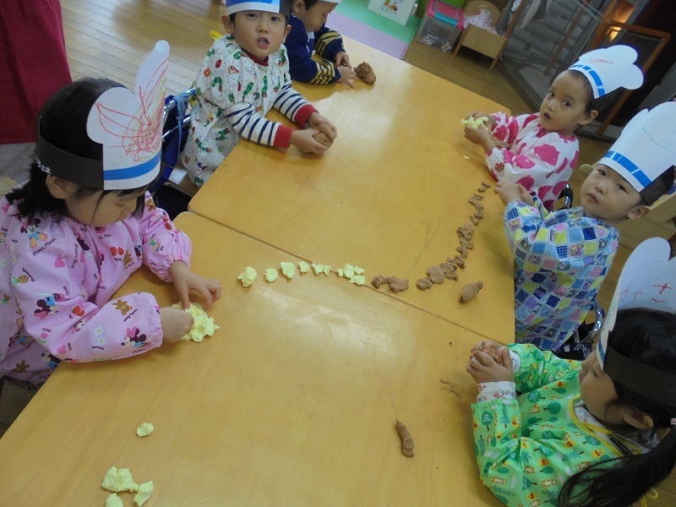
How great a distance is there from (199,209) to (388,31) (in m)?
4.36

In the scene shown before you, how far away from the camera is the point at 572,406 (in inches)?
39.5

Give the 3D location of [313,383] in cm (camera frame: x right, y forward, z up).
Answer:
(-5, 94, -26)

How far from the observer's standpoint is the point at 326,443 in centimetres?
86

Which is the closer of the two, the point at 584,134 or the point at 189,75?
the point at 189,75

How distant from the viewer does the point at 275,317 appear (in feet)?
3.34

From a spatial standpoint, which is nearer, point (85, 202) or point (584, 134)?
point (85, 202)

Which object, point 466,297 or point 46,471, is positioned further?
point 466,297

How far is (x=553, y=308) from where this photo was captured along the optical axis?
1.54 m

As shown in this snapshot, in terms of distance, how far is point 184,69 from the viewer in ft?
10.5

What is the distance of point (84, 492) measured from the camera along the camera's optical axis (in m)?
0.69

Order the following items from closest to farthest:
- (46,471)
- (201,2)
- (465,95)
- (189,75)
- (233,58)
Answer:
(46,471)
(233,58)
(465,95)
(189,75)
(201,2)

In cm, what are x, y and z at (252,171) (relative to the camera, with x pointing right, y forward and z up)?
(-25, 134, 24)

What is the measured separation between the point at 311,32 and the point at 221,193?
106cm

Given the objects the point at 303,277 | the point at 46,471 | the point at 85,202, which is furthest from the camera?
the point at 303,277

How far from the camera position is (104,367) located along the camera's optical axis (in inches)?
32.5

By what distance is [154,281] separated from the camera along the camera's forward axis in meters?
1.01

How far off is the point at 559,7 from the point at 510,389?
4698 millimetres

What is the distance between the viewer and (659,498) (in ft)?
6.59

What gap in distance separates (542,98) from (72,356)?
4.77 m

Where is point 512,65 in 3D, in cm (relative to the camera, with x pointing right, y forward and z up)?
(187, 503, 202)

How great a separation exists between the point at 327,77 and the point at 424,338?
3.75ft

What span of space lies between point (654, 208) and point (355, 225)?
9.84 ft
